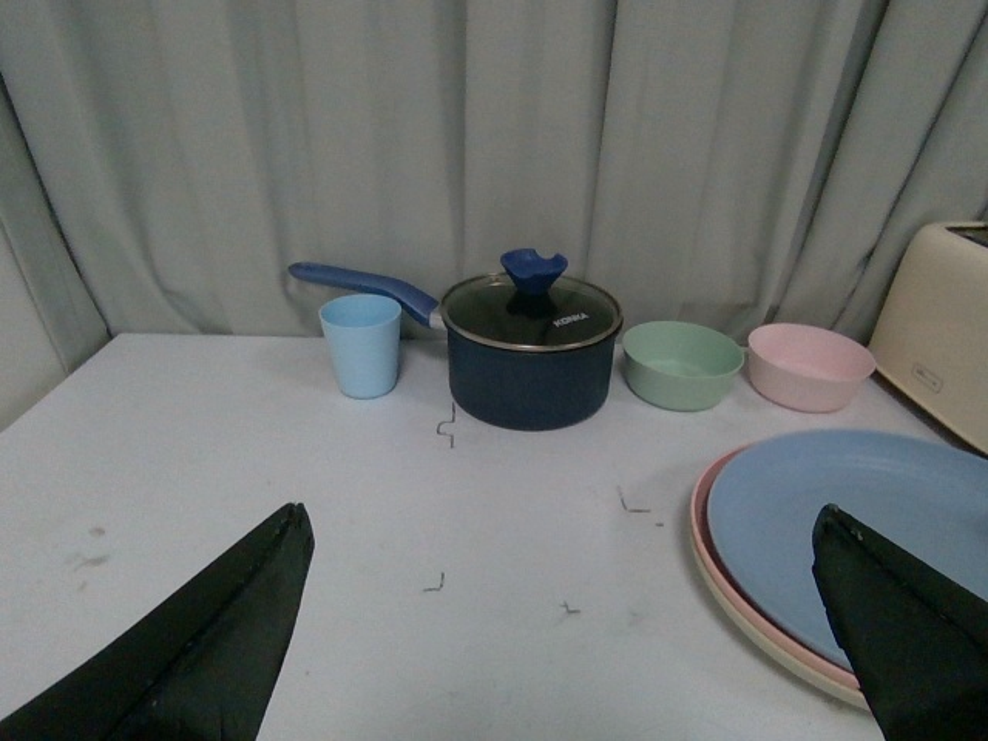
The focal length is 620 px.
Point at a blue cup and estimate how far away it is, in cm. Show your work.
Pixel: (362, 323)
Edges: (360, 295), (360, 397)
Size in pixels = 397 - 295 = 102 px
Physical size ~ 10.0 cm
Distance from the camera = focal length * physical size / size in pixels = 620 * 10.0 / 102 = 60.8 cm
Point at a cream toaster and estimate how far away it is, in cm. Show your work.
Pixel: (928, 346)
Edges: (928, 226), (928, 411)
Size in pixels = 411 - 226 = 185 px
Physical size ~ 17.9 cm
Distance from the camera = focal length * physical size / size in pixels = 620 * 17.9 / 185 = 60.0 cm
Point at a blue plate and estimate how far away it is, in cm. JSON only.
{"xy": [914, 490], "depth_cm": 46.6}
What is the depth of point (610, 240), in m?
0.61
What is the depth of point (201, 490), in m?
0.49
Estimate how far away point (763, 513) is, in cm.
45.2
